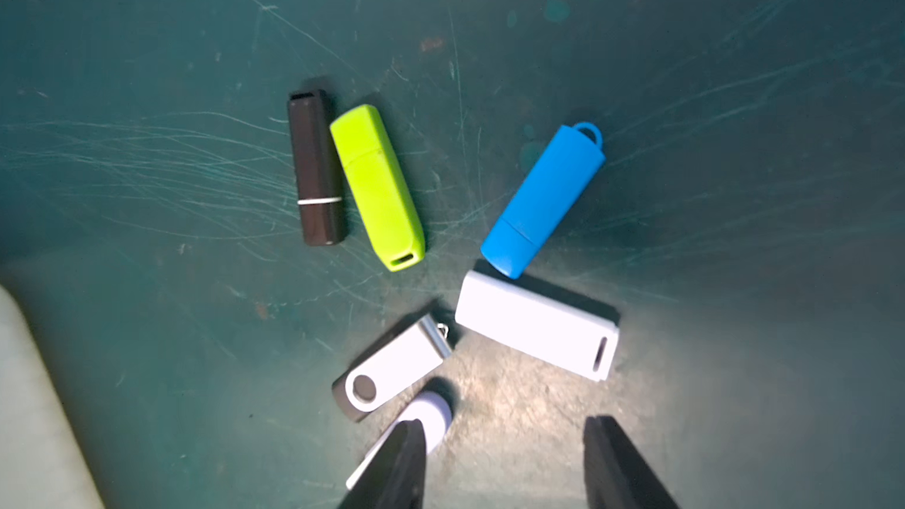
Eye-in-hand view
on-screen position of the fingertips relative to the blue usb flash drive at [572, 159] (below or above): below
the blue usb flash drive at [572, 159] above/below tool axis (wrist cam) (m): up 0.048
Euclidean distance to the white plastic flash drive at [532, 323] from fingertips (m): 0.052
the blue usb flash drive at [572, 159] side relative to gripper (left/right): right
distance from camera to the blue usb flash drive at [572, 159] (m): 0.130
